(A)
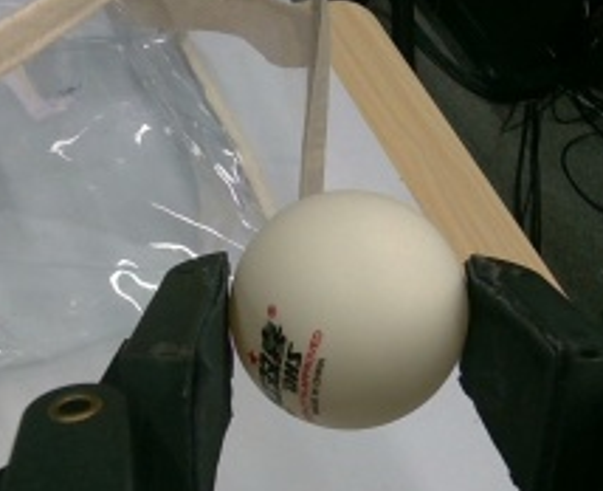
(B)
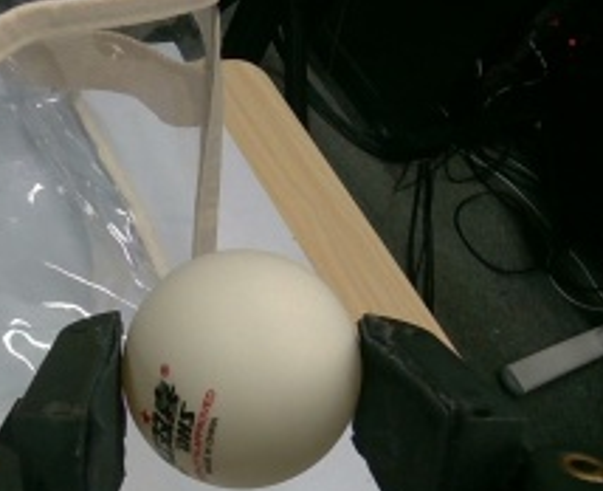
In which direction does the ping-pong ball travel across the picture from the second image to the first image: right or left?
Right.
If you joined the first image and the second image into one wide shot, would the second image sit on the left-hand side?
No.
